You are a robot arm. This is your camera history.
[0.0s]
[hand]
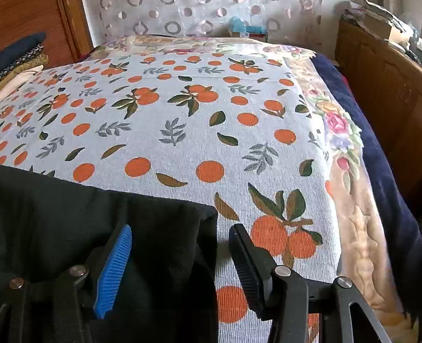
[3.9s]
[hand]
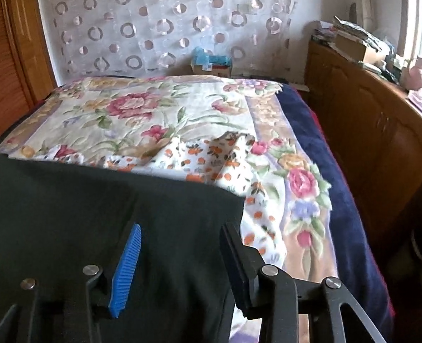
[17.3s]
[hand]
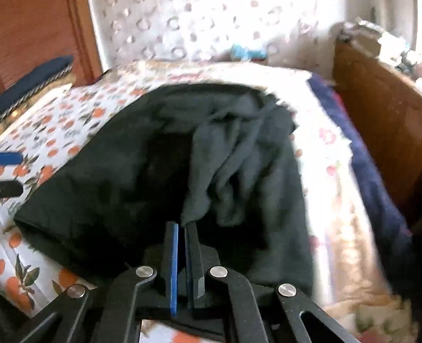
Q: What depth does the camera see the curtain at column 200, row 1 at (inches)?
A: 62.3 inches
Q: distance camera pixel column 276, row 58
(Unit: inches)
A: 73.8 inches
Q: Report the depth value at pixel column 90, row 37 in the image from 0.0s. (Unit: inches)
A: 67.7 inches
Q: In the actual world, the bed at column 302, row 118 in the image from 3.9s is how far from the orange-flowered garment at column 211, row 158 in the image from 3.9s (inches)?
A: 20.9 inches
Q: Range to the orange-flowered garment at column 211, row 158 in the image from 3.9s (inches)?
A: 28.7 inches
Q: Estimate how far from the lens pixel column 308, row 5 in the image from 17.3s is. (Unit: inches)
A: 56.9 inches
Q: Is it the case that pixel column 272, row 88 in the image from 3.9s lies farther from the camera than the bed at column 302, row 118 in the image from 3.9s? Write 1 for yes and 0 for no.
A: 1
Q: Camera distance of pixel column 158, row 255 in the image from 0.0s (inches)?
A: 4.3 inches
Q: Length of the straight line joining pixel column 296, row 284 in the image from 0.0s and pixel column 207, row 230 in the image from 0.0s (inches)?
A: 2.5 inches
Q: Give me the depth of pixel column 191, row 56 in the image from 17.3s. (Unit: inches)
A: 78.0 inches
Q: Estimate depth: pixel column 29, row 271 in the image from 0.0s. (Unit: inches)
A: 3.5 inches
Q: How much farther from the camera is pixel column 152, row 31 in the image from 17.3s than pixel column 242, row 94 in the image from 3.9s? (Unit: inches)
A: 28.6 inches
